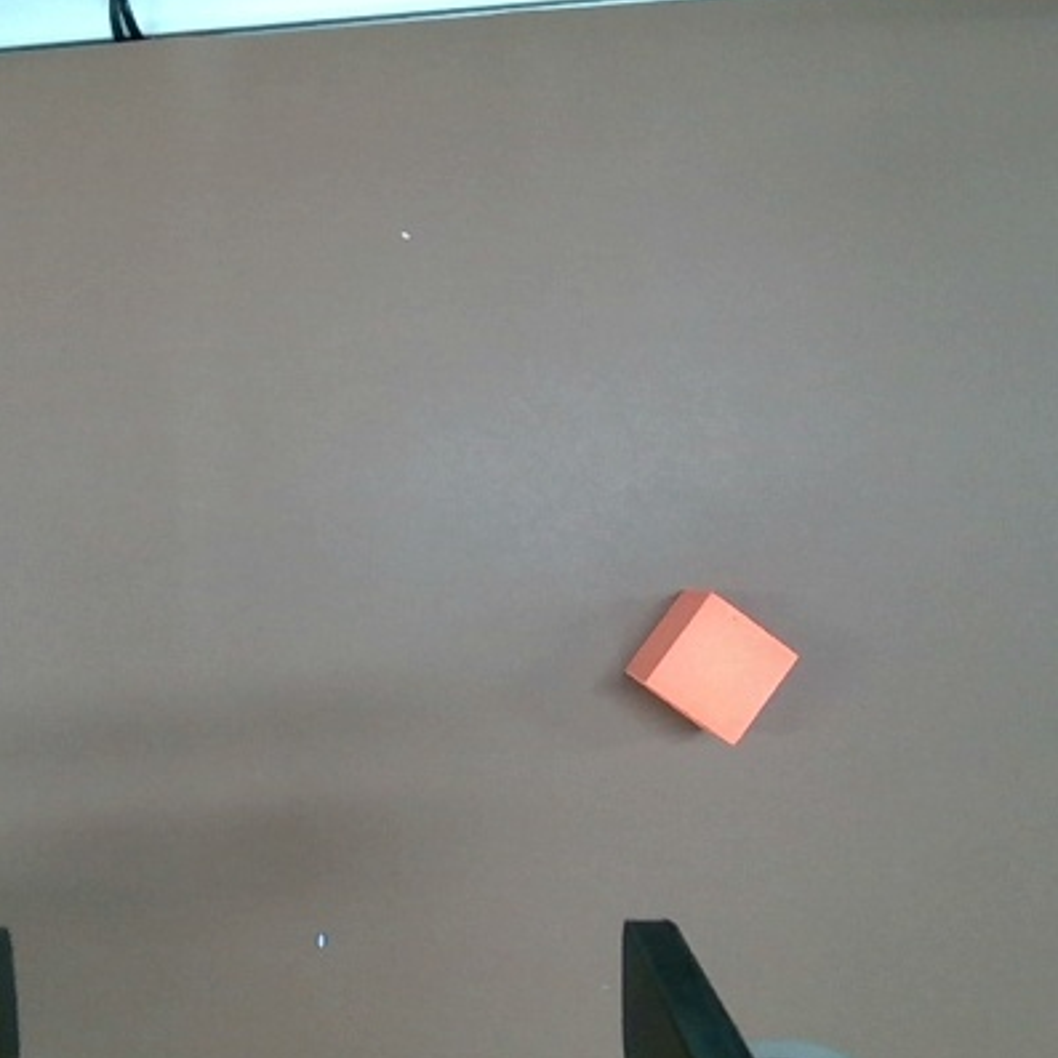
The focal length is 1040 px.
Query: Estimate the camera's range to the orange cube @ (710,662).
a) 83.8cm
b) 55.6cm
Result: b
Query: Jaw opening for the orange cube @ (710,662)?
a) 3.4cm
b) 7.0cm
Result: b
